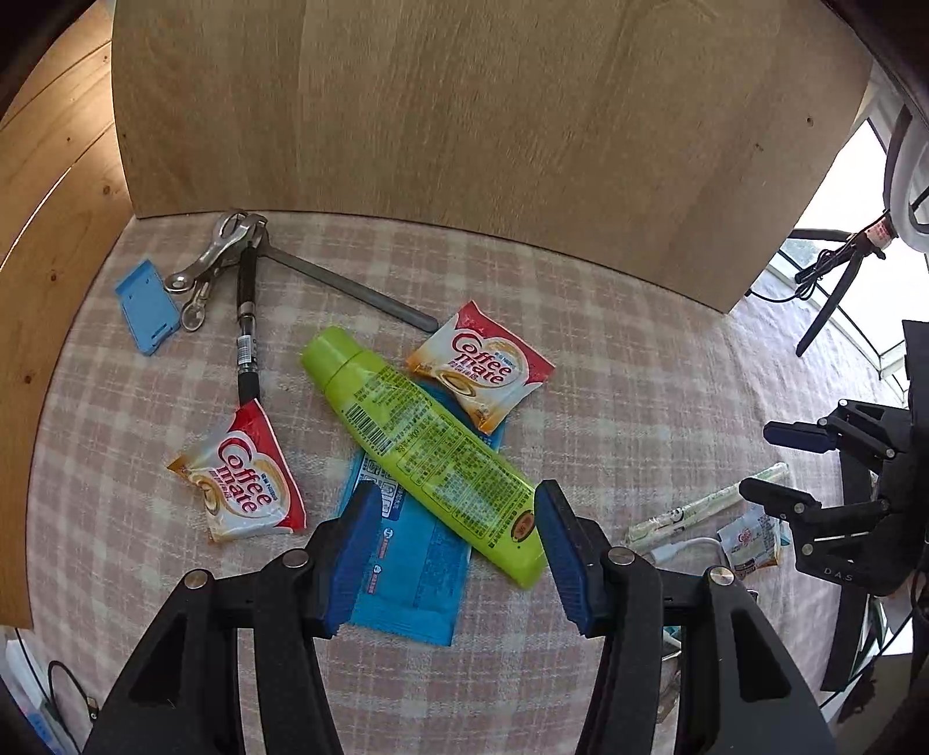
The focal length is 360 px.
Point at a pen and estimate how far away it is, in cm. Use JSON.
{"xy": [247, 325], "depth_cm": 16.3}
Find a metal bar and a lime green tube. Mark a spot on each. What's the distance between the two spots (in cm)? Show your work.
Metal bar: at (348, 291), depth ~ 18.8 cm
Lime green tube: at (424, 453), depth ~ 15.6 cm
Offset in the image plane ~ 9.7 cm
Depth offset = 18.8 - 15.6 = 3.2 cm
Total distance = sqrt(offset in the image plane**2 + depth offset**2) = sqrt(9.7**2 + 3.2**2) = 10.2 cm
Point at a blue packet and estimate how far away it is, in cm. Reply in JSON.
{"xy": [413, 557], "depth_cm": 14.6}
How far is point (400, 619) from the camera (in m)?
0.14
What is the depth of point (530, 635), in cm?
14.5
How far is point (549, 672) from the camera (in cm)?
13.8
